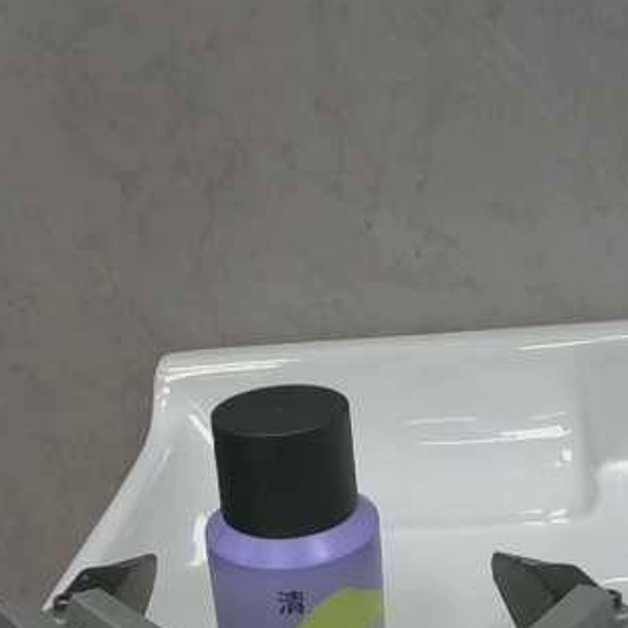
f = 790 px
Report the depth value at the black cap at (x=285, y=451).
17.5 cm.
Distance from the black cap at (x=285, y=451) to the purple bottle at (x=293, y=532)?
1.9 cm.
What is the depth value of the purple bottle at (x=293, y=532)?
17.9 cm.
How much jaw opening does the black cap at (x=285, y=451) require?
3.2 cm.
